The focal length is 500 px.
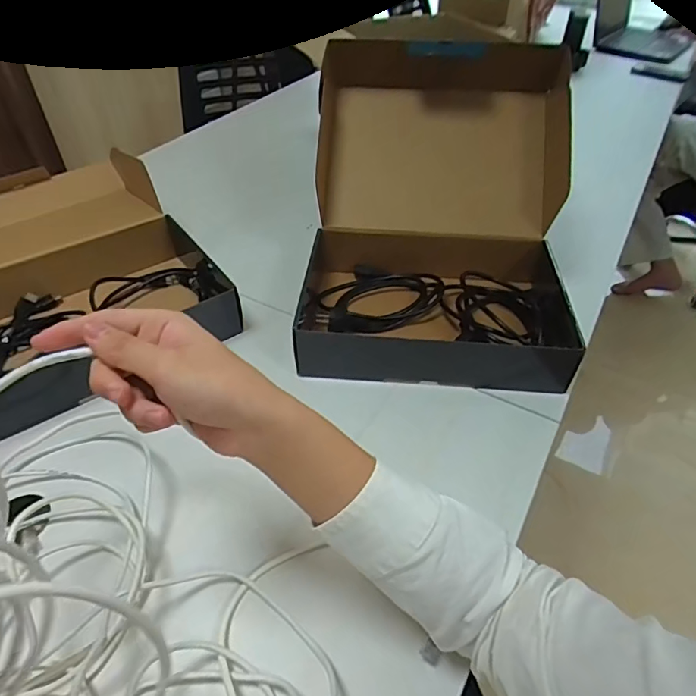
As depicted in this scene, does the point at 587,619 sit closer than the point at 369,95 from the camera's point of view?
Yes

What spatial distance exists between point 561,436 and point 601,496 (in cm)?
130.9

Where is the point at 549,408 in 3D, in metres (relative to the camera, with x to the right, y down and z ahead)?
(0.242, 0.072, 0.606)

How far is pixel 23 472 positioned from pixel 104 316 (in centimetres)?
32.5

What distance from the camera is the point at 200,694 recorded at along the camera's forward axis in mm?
403

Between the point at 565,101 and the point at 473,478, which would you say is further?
the point at 565,101

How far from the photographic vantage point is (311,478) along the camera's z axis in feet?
1.089

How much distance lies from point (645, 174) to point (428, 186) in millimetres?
553

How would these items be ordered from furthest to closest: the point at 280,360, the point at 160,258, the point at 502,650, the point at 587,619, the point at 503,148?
the point at 160,258, the point at 503,148, the point at 280,360, the point at 502,650, the point at 587,619

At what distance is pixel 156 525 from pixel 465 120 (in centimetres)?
67.4

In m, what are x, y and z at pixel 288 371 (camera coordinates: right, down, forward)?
(-0.075, 0.029, 0.636)

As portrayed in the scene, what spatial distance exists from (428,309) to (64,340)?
0.518 meters

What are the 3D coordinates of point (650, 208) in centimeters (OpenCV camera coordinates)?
(103.8, -47.7, 172.8)

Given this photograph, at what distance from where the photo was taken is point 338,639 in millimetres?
431

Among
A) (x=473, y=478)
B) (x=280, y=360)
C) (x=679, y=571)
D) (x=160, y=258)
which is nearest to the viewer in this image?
(x=473, y=478)

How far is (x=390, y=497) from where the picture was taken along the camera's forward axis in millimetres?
348

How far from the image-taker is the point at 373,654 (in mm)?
425

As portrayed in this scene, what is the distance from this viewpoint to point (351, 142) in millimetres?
771

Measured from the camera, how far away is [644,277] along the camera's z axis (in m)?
1.830

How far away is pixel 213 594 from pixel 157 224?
0.556 metres

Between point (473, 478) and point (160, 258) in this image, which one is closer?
point (473, 478)

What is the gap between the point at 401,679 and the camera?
412 mm

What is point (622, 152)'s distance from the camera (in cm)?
109.0
